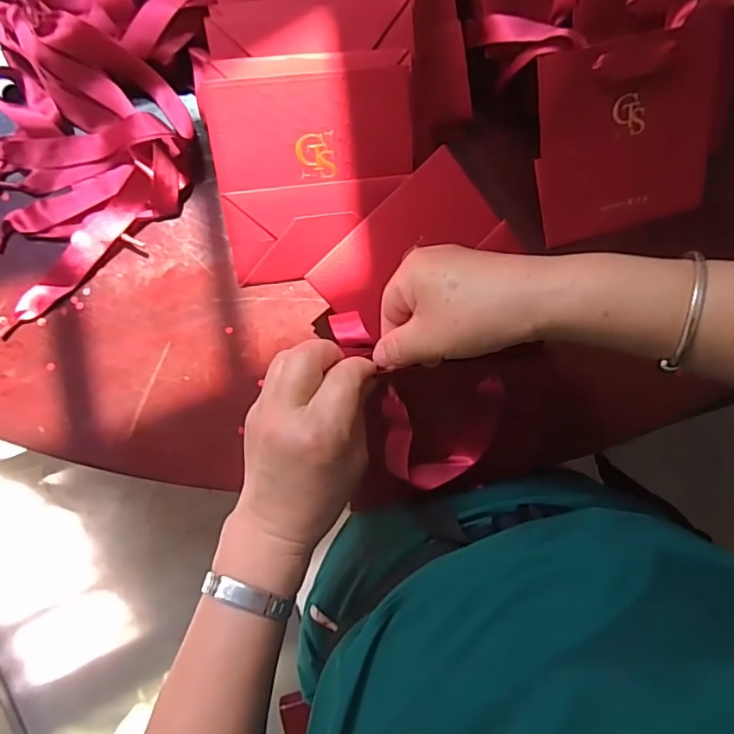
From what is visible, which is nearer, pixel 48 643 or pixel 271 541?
pixel 271 541

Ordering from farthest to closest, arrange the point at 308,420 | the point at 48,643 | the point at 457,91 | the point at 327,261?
the point at 48,643 > the point at 457,91 > the point at 327,261 > the point at 308,420

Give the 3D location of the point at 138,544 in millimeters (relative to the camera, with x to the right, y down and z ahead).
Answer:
(-534, 415, 1265)

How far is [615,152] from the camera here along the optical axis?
1.384ft

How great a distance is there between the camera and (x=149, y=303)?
1.338 feet

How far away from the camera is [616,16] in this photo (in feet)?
1.251

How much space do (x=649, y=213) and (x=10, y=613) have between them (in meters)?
1.518

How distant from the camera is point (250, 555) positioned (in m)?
0.306

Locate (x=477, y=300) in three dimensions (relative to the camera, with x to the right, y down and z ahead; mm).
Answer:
(55, -33, 272)

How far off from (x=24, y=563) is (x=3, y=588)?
73 millimetres

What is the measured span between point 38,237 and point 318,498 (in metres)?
0.298

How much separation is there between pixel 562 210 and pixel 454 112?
0.381ft

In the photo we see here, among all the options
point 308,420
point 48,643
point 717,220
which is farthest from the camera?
point 48,643

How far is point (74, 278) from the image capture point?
40.1cm

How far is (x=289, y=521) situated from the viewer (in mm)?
304

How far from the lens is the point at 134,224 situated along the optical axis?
405 mm

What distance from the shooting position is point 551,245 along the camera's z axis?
1.460 feet

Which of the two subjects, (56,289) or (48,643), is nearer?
(56,289)

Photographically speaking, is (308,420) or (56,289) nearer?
(308,420)

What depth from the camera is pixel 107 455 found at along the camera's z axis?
15.80 inches

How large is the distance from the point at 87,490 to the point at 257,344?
0.996m

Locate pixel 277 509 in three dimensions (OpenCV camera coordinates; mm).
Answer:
(-50, 80, 305)

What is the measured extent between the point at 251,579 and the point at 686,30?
0.476 m
